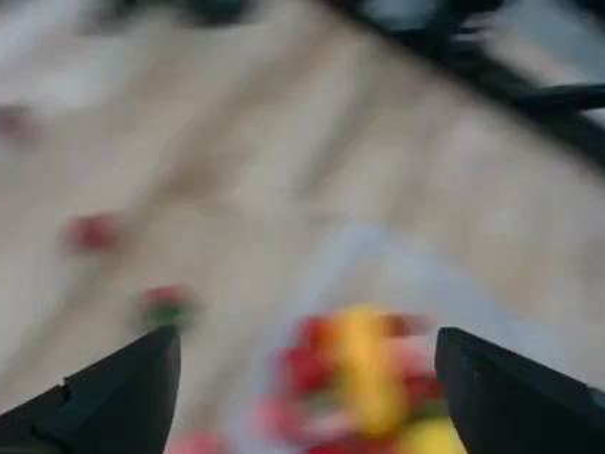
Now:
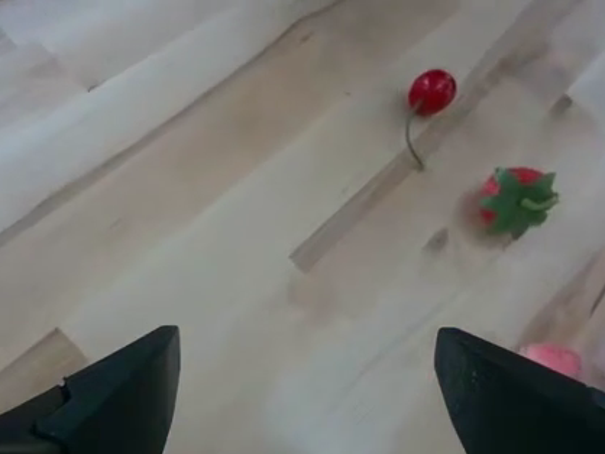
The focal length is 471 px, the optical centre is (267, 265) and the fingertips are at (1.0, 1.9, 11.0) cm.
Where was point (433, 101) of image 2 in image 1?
[97, 241]
